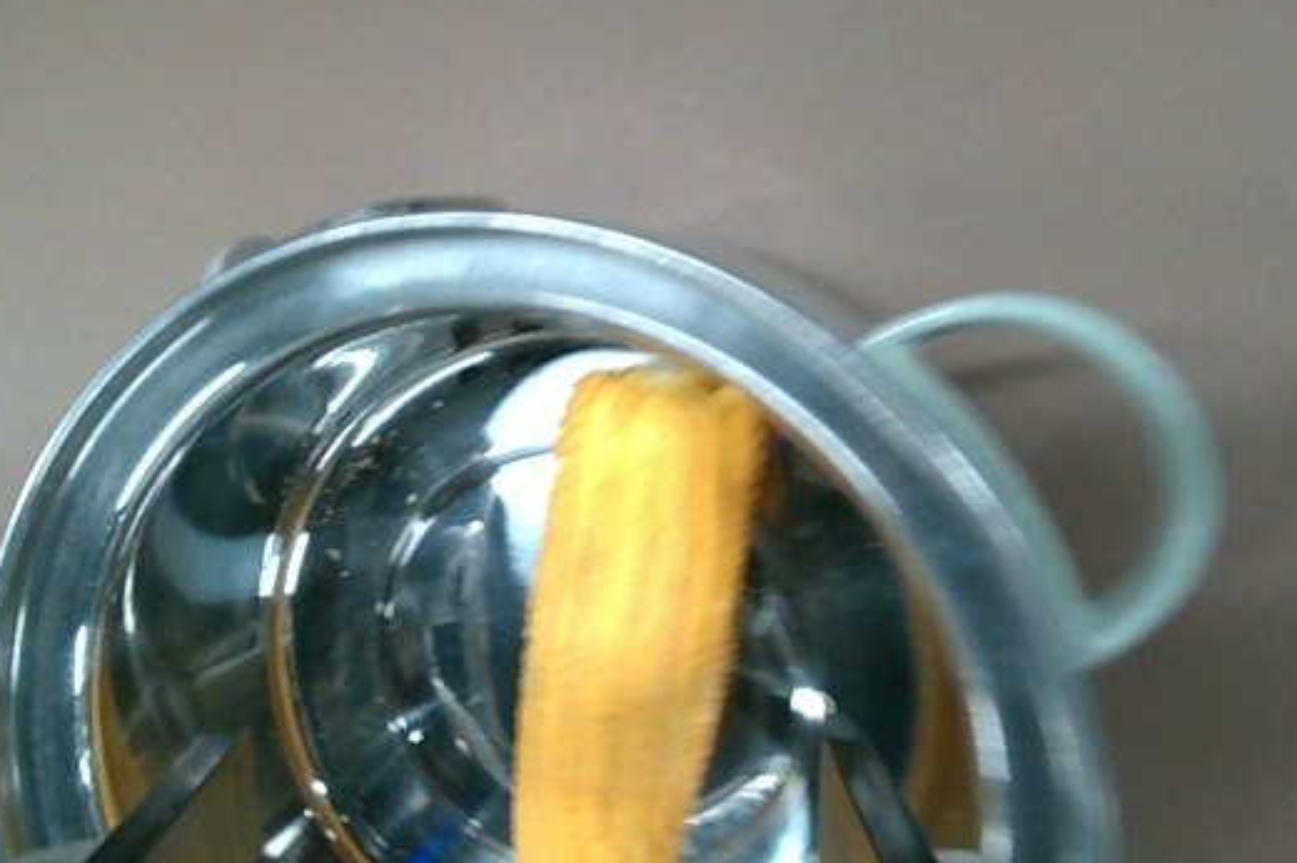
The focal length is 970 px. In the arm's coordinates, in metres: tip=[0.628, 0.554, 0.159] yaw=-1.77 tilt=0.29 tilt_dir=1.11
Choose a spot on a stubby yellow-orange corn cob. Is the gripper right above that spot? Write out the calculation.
Stubby yellow-orange corn cob: pixel (629, 657)
Where the gripper would land: (629, 663)
Gap right in the image ≈ 0.000 m
Gap up in the image ≈ 0.001 m
Image right, in the arm's axes = (cos(yaw), sin(yaw)) = (cos(-1.77), sin(-1.77)) = (-0.198, -0.980)
Image up, in the arm's axes = (-sin(yaw), cos(yaw)) = (0.980, -0.198)
Move = gap right * image right + gap up * image up = 0.000 * (-0.198, -0.980) + 0.001 * (0.980, -0.198) = (0.001, 0.000) m
Goal = tip + move = (0.628, 0.554) + (0.001, 0.000) = (0.629, 0.554) m
Distance to move = sqrt(0.001^2 + 0.000^2) = 0.001 m
Lined up (within 0.02 m)? 0.001 < 0.02, so yes
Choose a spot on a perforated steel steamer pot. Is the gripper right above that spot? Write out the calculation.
Perforated steel steamer pot: pixel (273, 530)
Where the gripper would land: (629, 663)
Gap right in the image ≈ -0.114 m
Gap up in the image ≈ 0.021 m
Image right, in the arm's axes = (cos(yaw), sin(yaw)) = (cos(-1.77), sin(-1.77)) = (-0.198, -0.980)
Image up, in the arm's axes = (-sin(yaw), cos(yaw)) = (0.980, -0.198)
Move = gap right * image right + gap up * image up = -0.114 * (-0.198, -0.980) + 0.021 * (0.980, -0.198) = (0.043, 0.108) m
Goal = tip + move = (0.628, 0.554) + (0.043, 0.108) = (0.671, 0.662) m
Distance to move = sqrt(0.043^2 + 0.108^2) = 0.116 m
Lined up (within 0.02 m)? 0.116 >= 0.02, so no
